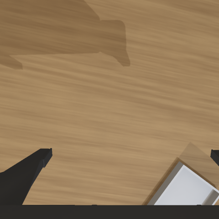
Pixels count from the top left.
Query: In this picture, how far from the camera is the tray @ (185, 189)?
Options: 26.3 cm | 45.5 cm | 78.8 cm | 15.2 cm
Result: 26.3 cm
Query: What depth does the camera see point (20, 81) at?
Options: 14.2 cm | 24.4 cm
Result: 24.4 cm
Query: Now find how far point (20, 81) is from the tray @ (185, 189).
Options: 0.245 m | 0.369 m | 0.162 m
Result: 0.245 m
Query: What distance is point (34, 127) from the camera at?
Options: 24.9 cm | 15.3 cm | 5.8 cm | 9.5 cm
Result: 24.9 cm
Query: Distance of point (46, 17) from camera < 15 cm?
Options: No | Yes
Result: No
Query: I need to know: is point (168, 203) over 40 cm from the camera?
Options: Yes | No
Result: No
